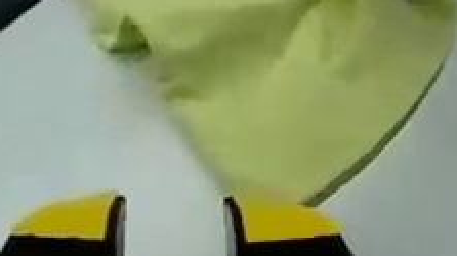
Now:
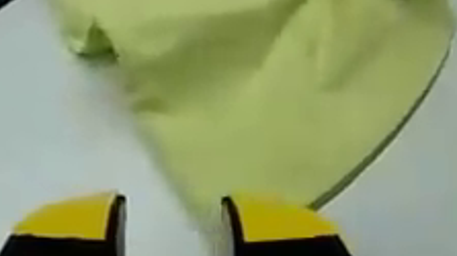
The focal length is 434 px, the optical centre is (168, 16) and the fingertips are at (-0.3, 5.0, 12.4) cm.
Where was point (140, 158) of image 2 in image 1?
[174, 145]
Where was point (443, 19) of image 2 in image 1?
[447, 9]
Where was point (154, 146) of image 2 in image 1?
[187, 132]
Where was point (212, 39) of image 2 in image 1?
[236, 34]
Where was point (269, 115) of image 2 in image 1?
[290, 103]
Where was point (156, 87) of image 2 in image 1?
[188, 75]
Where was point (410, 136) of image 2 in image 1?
[418, 121]
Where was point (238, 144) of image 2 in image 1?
[263, 130]
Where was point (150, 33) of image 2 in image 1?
[178, 28]
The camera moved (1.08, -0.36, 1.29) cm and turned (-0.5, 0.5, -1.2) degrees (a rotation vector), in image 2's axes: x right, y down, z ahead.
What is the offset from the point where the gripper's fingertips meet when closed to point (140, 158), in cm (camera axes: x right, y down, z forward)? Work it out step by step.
Same point in image 1: (174, 145)
Lens distortion: small
With the camera's turn undone = (174, 145) rotated by (0.5, -0.5, 1.2) degrees = (168, 141)
Parallax in x = 168 - 140 = 28 px
Pixels from centre = 168 - 168 = 0 px
Depth = (focal length * move right - pixels from centre * move ahead) / parallax = (434 * 1.08 - 0 * 1.29) / 28 = (468.72 - 0) / 28 = 468.72 / 28 = 16.7 cm
Right of the camera: about -1.1 cm
Down from the camera: about 5.7 cm
Offset = (right, down, depth) - fingertips = (-1.1, 5.7, 16.7) - (-0.3, 5.0, 12.4) = (-0.8, 0.7, 4.3) cm
Between the fingers? no
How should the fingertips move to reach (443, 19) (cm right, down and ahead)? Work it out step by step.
Same point in image 1: (447, 9)
Lens distortion: too large to triangulate
Depth by eye: about 22.4 cm
Right of the camera: about 16.6 cm
Down from the camera: about 0.2 cm
Offset = (right, down, depth) - fingertips = (16.6, 0.2, 22.4) - (-0.3, 5.0, 12.4) = (16.9, -4.8, 10.0) cm
Between the fingers? no
